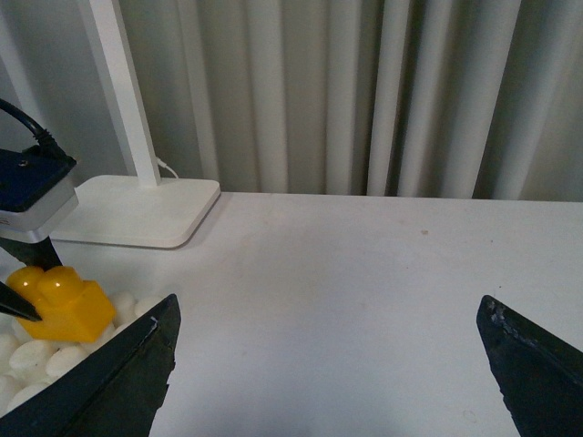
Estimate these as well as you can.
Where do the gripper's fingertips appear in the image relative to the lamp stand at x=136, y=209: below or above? Below.
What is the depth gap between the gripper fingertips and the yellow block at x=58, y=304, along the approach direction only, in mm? 108 mm.
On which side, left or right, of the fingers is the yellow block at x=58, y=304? Left.
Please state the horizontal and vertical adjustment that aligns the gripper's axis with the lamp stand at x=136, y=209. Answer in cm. Left by 20.9 cm and down by 14.9 cm.
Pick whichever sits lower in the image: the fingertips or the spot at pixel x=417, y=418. The spot at pixel x=417, y=418.
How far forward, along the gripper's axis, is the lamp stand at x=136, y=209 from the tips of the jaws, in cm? 33.5 cm.
